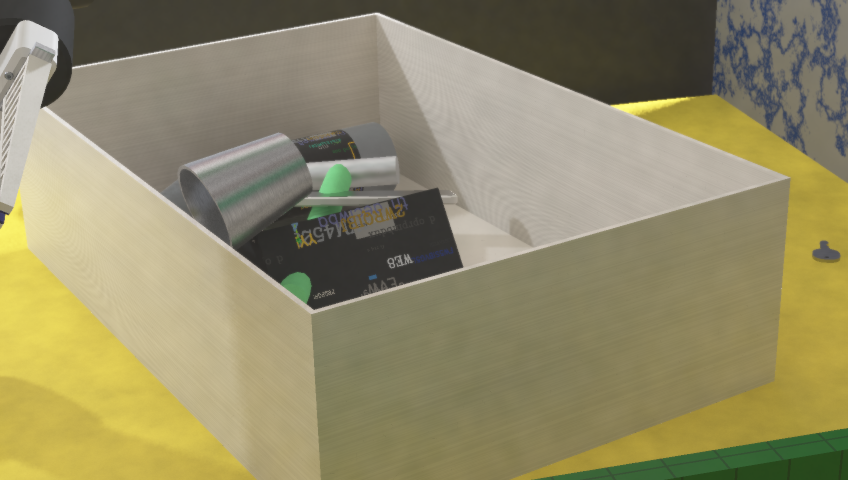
### The key at column 825, row 253 is how far from the cup at column 245, row 187?
0.57 m

### In the actual world, the spot at column 309, row 243 is how far from the spot at column 804, row 83?
0.69 m

### Where along the depth axis is the key at column 825, row 253, counting from the camera?
1.37 m

### Quick one: the spot at column 172, row 67 or the cup at column 245, row 187, which is farther out from the camera?
the spot at column 172, row 67

### Depth-wise, which is further back, the spot at column 522, row 63 or the spot at column 425, row 136?
the spot at column 522, row 63

### please estimate depth for the spot at column 500, row 462
1.03 m

### Is the separation between the spot at column 804, row 83 and the camera under 0.88 m? Yes or no?
no

